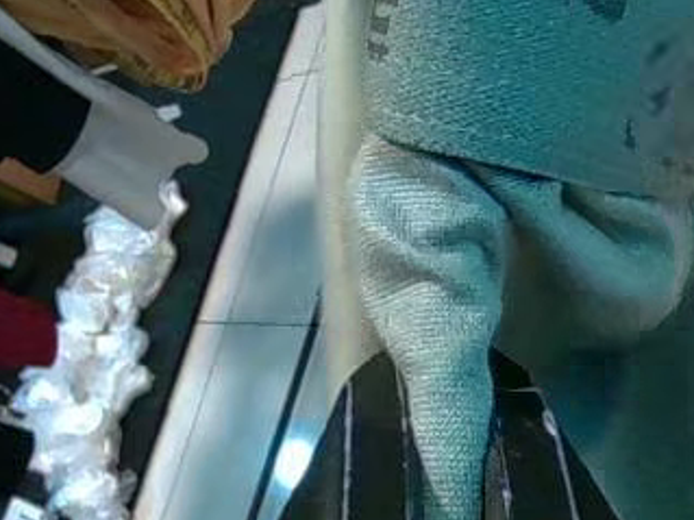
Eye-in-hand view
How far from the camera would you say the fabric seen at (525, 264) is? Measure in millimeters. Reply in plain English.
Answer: Measured from the camera, the fabric seen at (525, 264) is 103 millimeters away.
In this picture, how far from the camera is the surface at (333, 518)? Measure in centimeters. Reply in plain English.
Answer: The camera sees the surface at (333, 518) at a depth of 7.4 centimeters.
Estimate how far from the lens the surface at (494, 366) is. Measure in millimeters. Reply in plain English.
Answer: The depth of the surface at (494, 366) is 93 millimeters.
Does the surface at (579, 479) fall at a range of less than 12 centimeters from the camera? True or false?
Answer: true
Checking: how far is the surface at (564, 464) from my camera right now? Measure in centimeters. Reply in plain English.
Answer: Seen from the camera, the surface at (564, 464) lies at a depth of 8.0 centimeters.
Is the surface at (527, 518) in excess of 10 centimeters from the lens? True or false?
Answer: false
